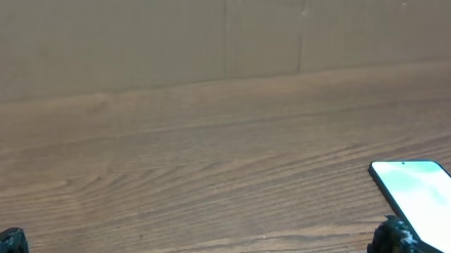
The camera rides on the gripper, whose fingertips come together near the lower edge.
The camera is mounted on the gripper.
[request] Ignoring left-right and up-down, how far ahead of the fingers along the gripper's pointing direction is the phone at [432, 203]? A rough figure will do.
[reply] Approximately 18 cm.
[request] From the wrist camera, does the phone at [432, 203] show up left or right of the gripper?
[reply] Right, judging by the image.
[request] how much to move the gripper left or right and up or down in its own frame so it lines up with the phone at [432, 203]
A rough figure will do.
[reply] You'd move 23 cm right and 13 cm down.
